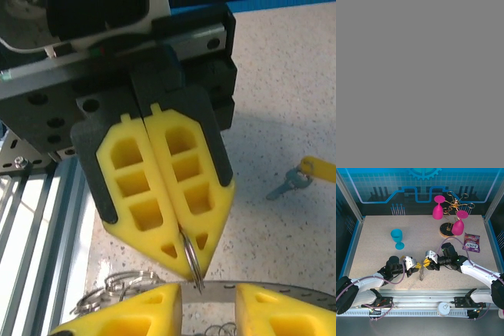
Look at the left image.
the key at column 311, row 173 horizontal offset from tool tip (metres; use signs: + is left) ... -0.109
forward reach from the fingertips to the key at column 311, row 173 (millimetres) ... 221
